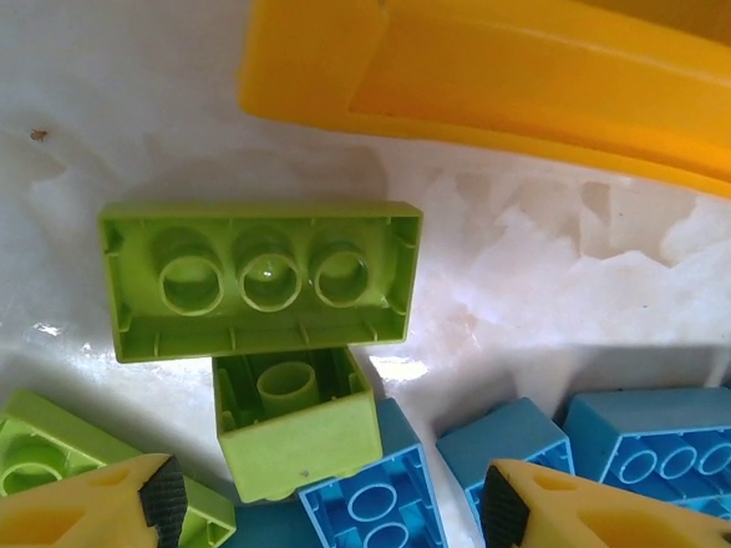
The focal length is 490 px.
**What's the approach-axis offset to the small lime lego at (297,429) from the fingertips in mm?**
7 mm.

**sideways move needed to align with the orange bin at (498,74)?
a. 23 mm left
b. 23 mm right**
b

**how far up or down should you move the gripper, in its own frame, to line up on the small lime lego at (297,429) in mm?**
7 mm up.

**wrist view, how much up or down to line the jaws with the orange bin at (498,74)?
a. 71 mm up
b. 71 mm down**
a

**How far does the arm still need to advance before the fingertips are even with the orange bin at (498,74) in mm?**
7 mm.

